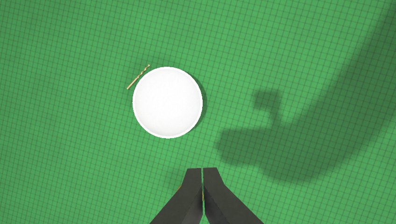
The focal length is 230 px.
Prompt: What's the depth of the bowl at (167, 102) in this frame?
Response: About 35.8 cm.

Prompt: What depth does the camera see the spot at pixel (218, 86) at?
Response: Roughly 35.1 cm.

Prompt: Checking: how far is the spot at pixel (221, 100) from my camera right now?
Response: Looks like 35.2 cm.

